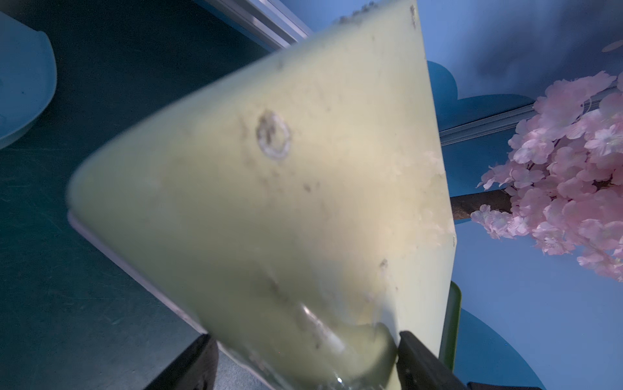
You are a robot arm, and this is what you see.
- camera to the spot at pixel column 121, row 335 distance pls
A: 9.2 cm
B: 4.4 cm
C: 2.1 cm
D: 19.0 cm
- D
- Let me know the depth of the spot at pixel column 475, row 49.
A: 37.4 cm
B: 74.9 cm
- A
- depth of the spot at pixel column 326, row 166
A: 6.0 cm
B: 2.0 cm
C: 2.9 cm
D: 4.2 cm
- A
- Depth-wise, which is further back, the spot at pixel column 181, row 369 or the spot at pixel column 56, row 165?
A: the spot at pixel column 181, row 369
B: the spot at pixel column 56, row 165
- B
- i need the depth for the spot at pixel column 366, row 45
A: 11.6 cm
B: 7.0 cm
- B
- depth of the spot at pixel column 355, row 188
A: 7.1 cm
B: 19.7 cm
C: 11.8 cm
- A
